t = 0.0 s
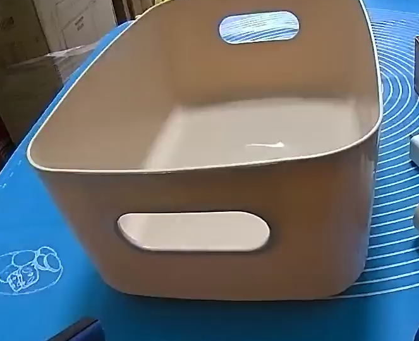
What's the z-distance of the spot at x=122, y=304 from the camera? 0.311 m
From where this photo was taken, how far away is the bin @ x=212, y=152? 0.436 m
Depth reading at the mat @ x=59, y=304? 0.324 m
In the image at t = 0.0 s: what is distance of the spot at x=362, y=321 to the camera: 0.259 m
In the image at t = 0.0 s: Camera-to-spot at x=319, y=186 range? 0.209 m
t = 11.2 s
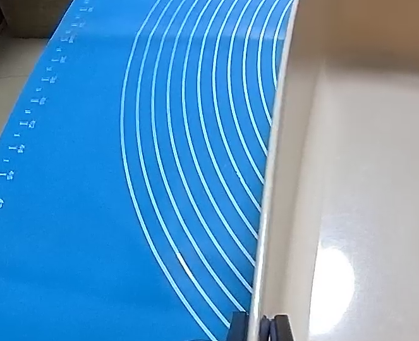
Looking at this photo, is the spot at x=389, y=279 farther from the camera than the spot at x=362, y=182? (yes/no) no
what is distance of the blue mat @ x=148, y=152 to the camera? 0.276 m
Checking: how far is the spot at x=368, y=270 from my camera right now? 0.221 m
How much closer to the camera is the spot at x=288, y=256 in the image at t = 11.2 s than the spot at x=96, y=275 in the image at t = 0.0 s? 0.124 m
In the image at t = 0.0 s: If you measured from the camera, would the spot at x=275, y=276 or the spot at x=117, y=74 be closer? the spot at x=275, y=276
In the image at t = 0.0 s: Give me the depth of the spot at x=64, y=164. 0.300 m
